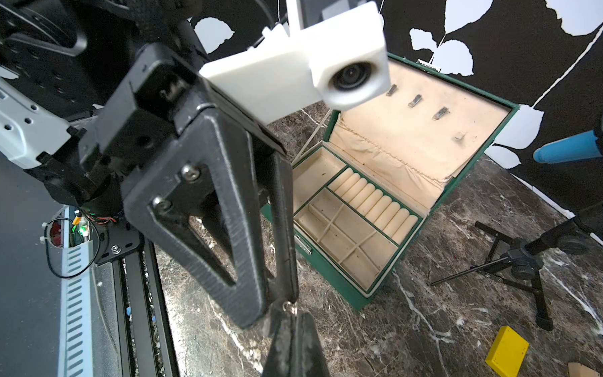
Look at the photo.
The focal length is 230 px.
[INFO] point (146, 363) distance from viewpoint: 28.7cm
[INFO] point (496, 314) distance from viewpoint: 35.3cm
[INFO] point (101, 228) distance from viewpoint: 37.2cm
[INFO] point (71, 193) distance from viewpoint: 29.7cm
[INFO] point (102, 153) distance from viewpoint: 8.9cm
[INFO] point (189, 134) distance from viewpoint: 9.1cm
